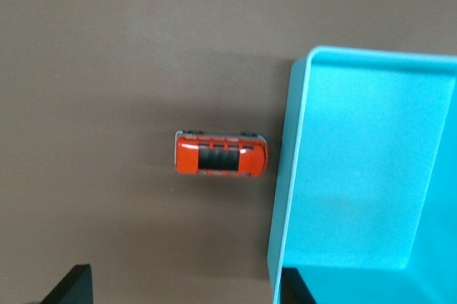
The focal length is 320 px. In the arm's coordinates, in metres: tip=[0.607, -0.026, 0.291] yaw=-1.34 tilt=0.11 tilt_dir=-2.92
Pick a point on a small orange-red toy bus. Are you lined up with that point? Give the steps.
Small orange-red toy bus: pixel (203, 153)
Going straight down, the gripper lands at: (199, 163)
Offset right in the image ≈ 0.004 m
Offset up in the image ≈ 0.013 m
Image right, in the arm's axes = (cos(yaw), sin(yaw)) = (cos(-1.34), sin(-1.34)) = (0.229, -0.973)
Image up, in the arm's axes = (-sin(yaw), cos(yaw)) = (0.973, 0.229)
Move = offset right × image right + offset up × image up = 0.004 × (0.229, -0.973) + 0.013 × (0.973, 0.229) = (0.014, -0.001) m
New position = tip + move = (0.607, -0.026) + (0.014, -0.001) = (0.621, -0.027) m
Distance to move = √(0.014² + (-0.001)²) = 0.014 m
Lined up (within 0.02 m)? 0.014 < 0.02, so yes
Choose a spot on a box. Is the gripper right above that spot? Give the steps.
Box: pixel (373, 221)
Going straight down, the gripper lands at: (199, 163)
Offset right in the image ≈ 0.254 m
Offset up in the image ≈ -0.106 m
Image right, in the arm's axes = (cos(yaw), sin(yaw)) = (cos(-1.34), sin(-1.34)) = (0.229, -0.973)
Image up, in the arm's axes = (-sin(yaw), cos(yaw)) = (0.973, 0.229)
Move = offset right × image right + offset up × image up = 0.254 × (0.229, -0.973) + (-0.106) × (0.973, 0.229) = (-0.045, -0.271) m
New position = tip + move = (0.607, -0.026) + (-0.045, -0.271) = (0.562, -0.297) m
Distance to move = √((-0.045)² + (-0.271)²) = 0.275 m
Lined up (within 0.02 m)? 0.275 ≥ 0.02, so no
